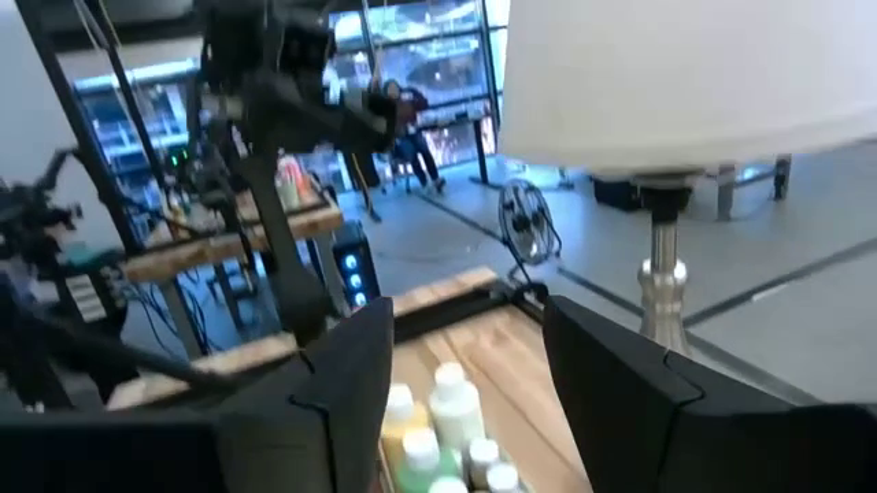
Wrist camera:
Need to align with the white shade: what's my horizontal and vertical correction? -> right 0.103 m, up 0.052 m
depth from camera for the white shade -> 0.225 m
